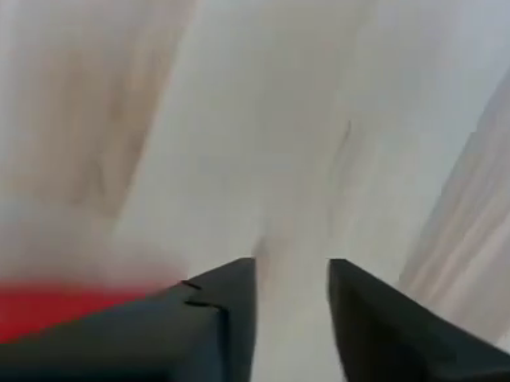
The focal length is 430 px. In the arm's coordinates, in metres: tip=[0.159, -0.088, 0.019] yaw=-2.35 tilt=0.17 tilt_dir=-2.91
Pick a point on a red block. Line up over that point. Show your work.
Red block: at (45, 309)
Going straight down, the gripper lands at: (273, 222)
Error right in the image: about -0.075 m
Error up in the image: about -0.028 m
Image right, in the arm's axes = (cos(yaw), sin(yaw)) = (cos(-2.35), sin(-2.35)) = (-0.703, -0.711)
Image up, in the arm's axes = (-sin(yaw), cos(yaw)) = (0.711, -0.703)
Move = error right * image right + error up * image up = -0.075 * (-0.703, -0.711) + (-0.028) * (0.711, -0.703) = (0.033, 0.073) m
Target = tip + move = (0.159, -0.088) + (0.033, 0.073) = (0.192, -0.015) m
Distance to move = sqrt(0.033^2 + 0.073^2) = 0.080 m
Lined up to begin with (within 0.02 m)? 0.080 >= 0.02, so no
